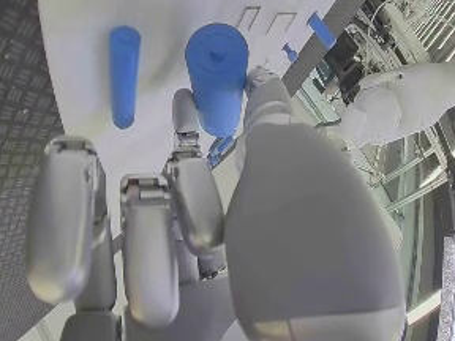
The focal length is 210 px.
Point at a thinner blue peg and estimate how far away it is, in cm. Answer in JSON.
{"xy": [124, 71], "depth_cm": 8.8}
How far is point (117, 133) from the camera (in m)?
0.143
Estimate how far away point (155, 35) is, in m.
0.108
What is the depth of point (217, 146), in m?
0.355
